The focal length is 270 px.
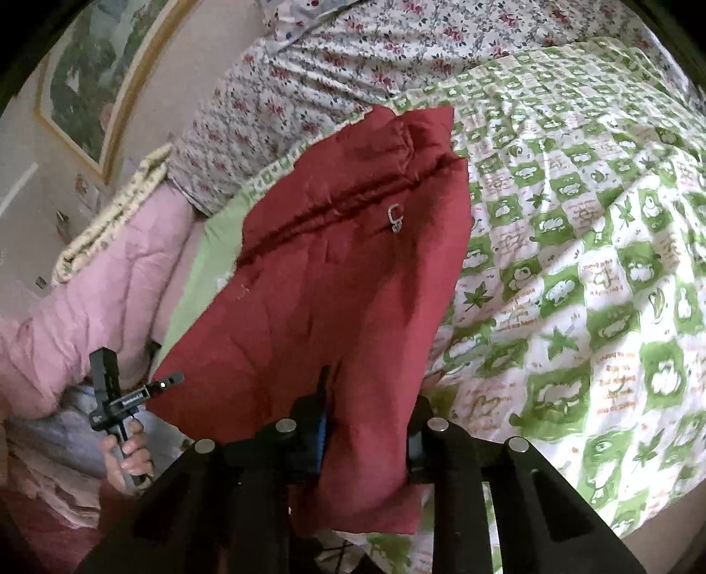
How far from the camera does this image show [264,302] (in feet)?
1.320

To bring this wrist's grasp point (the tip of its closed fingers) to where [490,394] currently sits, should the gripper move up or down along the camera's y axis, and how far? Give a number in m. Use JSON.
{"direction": "down", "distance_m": 0.021}

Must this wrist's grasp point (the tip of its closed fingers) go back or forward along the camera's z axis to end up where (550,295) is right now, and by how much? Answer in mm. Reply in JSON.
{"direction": "forward", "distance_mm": 27}

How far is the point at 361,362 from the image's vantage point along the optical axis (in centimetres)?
10.1

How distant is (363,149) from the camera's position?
0.367m

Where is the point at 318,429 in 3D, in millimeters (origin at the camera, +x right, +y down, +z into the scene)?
(-13, 41, 80)

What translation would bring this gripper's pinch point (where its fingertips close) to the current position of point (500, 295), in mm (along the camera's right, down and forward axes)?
(111, -42, 64)

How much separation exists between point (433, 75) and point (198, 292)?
89.7cm

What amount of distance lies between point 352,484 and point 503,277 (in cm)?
19.3

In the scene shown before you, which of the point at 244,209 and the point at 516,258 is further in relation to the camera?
the point at 244,209

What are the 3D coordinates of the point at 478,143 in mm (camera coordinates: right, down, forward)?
(175, -232, 319)

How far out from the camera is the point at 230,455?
0.068 metres

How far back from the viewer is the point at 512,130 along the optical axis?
0.277 meters

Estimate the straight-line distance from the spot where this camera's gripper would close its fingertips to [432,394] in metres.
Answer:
0.077

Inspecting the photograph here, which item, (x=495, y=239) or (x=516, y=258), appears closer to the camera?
(x=516, y=258)

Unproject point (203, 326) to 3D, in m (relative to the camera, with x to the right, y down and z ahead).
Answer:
(-0.268, 0.041, 0.414)

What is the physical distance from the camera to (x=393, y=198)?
1.088ft

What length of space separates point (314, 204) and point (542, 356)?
361mm

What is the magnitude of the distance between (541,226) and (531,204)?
0.118 ft

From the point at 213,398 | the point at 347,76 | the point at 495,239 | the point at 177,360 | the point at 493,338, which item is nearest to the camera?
the point at 493,338

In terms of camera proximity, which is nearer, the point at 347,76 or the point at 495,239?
the point at 495,239

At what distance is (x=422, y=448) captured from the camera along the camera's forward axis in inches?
3.01

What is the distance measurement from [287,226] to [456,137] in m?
0.318

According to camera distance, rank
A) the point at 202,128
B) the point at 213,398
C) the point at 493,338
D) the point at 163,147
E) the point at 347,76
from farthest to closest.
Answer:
the point at 163,147 → the point at 202,128 → the point at 347,76 → the point at 213,398 → the point at 493,338

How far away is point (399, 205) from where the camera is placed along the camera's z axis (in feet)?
1.009

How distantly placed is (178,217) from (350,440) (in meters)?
1.018

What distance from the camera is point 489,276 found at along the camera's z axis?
0.210 metres
